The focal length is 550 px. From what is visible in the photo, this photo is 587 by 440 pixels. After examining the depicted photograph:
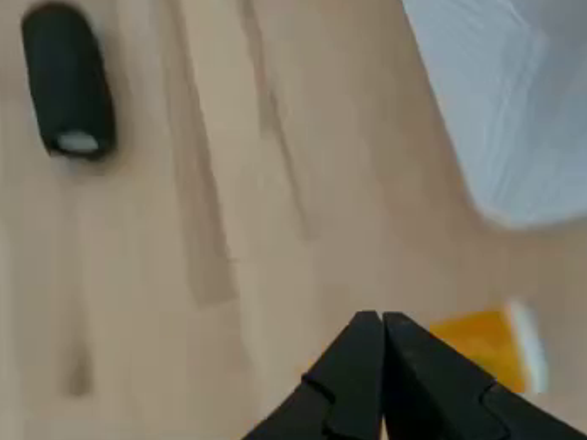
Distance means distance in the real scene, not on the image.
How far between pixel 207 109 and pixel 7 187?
14.3 cm

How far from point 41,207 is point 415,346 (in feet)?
1.077

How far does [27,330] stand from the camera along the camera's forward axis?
0.338 meters

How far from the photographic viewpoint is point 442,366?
77 millimetres

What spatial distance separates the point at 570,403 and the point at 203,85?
278 millimetres

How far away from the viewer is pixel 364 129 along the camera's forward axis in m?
0.322

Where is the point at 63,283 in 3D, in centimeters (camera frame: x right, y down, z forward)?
(-14.0, 3.9, 34.1)

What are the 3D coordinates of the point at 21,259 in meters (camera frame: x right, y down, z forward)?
(-0.171, 0.025, 0.352)

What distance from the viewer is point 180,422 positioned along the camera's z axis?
300mm

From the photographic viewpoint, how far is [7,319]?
343 mm

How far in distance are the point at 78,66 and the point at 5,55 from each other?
0.095m

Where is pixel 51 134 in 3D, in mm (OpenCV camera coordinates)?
(-140, -49, 328)

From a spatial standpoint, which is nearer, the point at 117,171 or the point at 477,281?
the point at 477,281

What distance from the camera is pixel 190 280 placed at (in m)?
0.322

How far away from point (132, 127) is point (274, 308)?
0.153 metres

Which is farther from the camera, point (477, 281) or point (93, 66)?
point (93, 66)

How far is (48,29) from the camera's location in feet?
1.149

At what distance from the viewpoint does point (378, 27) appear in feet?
1.111

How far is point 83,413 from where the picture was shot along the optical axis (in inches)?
12.39

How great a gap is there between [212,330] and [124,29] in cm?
21.6
